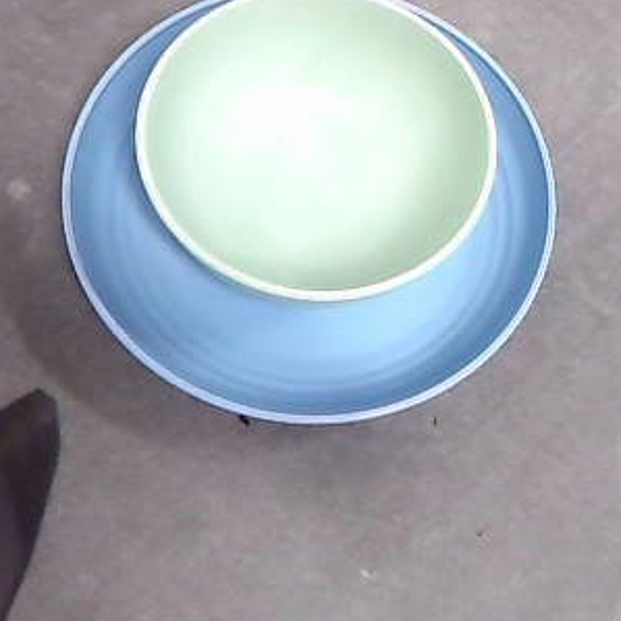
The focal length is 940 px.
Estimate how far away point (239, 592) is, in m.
0.338
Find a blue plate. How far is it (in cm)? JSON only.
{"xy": [258, 356], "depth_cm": 36.6}
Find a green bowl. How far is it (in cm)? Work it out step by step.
Location: (318, 131)
Endpoints: (136, 142), (495, 142)
Size in pixels = 495 − 136 = 359 px
True size ≈ 14.4 cm
Distance from the camera = focal length × true size / size in pixels = 940 × 14.4 / 359 = 37.7 cm
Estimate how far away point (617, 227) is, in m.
0.427
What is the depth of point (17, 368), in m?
0.363
